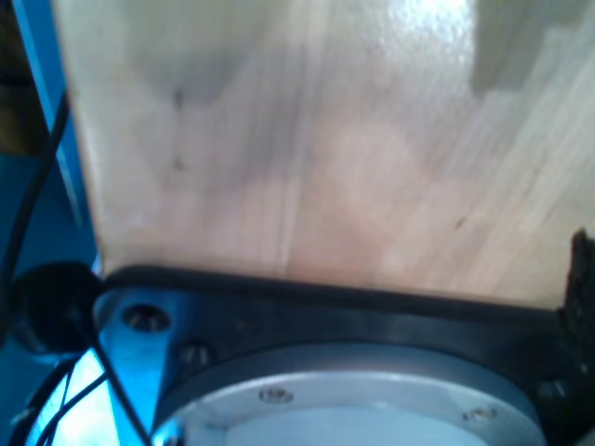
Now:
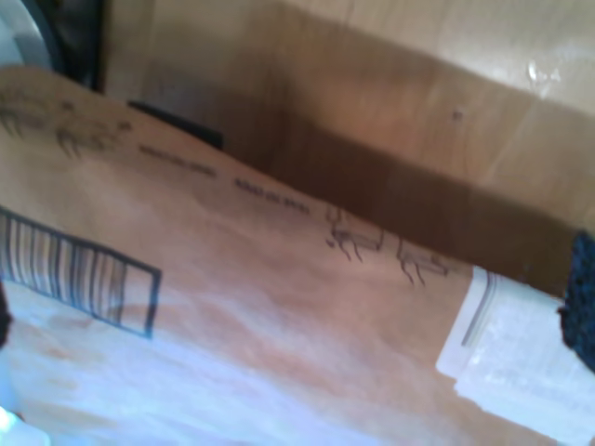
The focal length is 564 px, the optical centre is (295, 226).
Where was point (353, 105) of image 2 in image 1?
out of view
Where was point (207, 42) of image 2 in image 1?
out of view
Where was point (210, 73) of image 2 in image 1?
out of view
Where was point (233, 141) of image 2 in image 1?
out of view
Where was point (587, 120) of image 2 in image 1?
out of view
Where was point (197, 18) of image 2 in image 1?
out of view
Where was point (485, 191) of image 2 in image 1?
out of view
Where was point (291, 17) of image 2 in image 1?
out of view
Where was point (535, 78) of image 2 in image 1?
out of view
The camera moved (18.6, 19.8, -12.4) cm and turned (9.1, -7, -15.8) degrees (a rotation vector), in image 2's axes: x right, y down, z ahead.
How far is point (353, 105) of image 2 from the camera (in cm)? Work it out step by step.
Match in image 1: out of view, so can't triangulate
Depth by eye ≈ 25.3 cm
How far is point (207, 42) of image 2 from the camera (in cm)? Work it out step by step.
Match in image 1: out of view, so can't triangulate
Depth by eye ≈ 25.8 cm
